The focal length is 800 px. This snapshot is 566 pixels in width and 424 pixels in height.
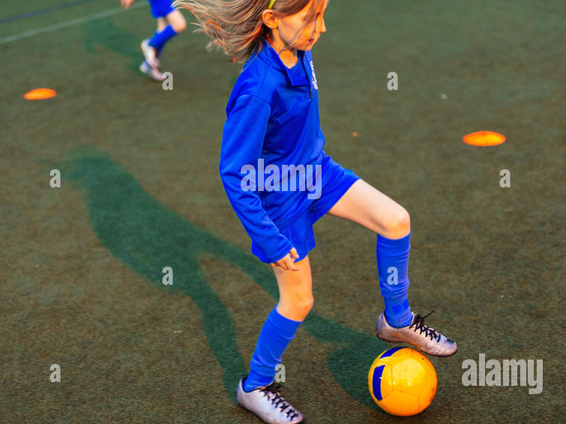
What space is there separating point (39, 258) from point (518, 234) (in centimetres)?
297

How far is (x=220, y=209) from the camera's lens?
5.64 m

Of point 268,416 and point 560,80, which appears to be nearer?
point 268,416

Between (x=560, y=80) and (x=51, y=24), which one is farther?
(x=51, y=24)

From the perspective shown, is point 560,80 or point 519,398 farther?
point 560,80

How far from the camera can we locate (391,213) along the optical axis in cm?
345

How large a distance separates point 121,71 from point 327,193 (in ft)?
20.6

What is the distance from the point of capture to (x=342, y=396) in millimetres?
3617

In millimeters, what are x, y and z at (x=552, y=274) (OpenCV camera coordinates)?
(1508, 350, 4495)

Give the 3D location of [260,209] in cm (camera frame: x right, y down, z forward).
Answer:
(-8, -1, 296)

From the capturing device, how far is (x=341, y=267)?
188 inches

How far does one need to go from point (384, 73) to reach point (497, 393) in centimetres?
538

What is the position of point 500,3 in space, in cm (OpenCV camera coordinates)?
(299, -288, 1109)

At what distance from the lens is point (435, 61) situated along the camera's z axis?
28.7 feet

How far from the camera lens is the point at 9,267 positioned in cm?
491

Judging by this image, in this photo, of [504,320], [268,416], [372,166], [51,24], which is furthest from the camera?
[51,24]

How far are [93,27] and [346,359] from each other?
868 centimetres

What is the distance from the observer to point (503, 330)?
13.1ft

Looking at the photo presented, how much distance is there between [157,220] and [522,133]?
10.1 feet

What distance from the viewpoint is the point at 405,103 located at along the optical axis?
7513mm

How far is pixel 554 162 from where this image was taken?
19.5 feet

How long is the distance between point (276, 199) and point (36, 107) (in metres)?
5.47

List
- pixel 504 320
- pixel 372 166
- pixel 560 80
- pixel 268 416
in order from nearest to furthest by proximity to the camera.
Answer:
pixel 268 416
pixel 504 320
pixel 372 166
pixel 560 80
